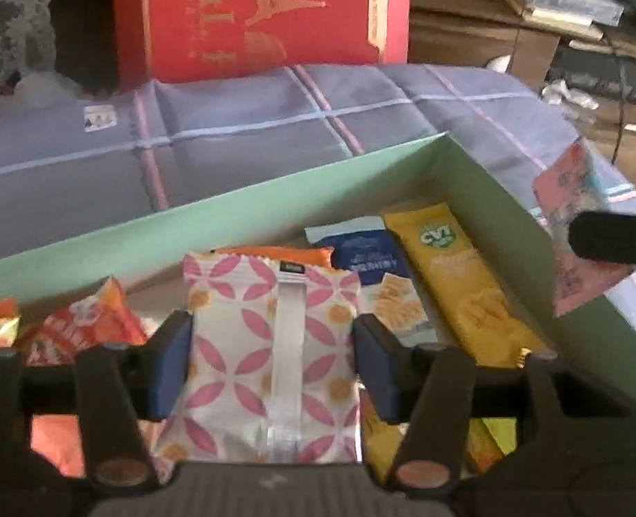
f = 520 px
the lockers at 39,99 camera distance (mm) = lockers not visible
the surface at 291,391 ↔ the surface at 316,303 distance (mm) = 30
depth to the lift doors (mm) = not visible
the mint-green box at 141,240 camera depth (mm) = 267
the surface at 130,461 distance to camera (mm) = 63
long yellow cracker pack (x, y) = 458,281
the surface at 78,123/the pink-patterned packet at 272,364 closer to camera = pink-patterned packet at 272,364
